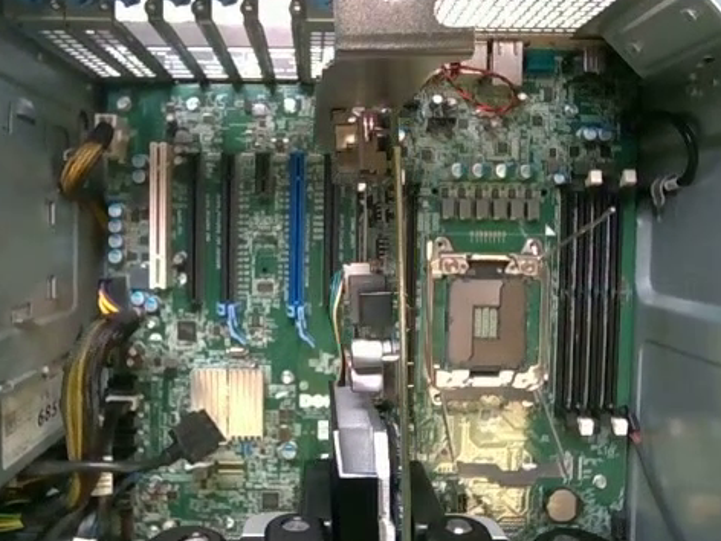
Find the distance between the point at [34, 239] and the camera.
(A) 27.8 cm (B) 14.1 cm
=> A
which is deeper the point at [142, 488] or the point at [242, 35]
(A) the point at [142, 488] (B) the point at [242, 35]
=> A
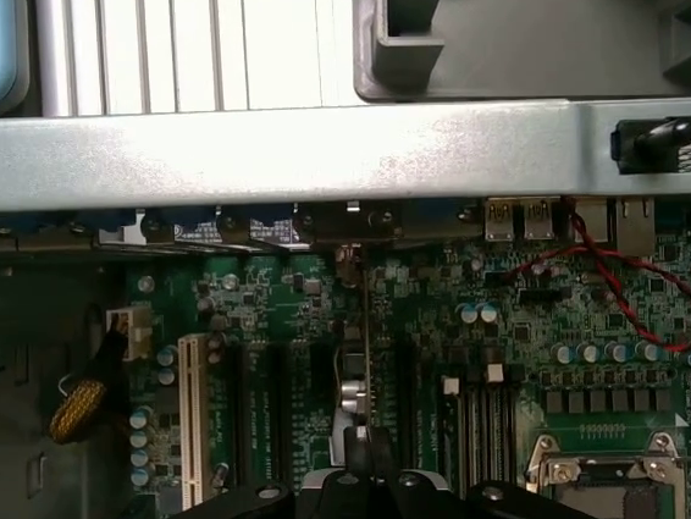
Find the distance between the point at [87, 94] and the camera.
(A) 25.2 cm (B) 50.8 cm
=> A
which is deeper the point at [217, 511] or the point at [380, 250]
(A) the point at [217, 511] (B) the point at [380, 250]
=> B
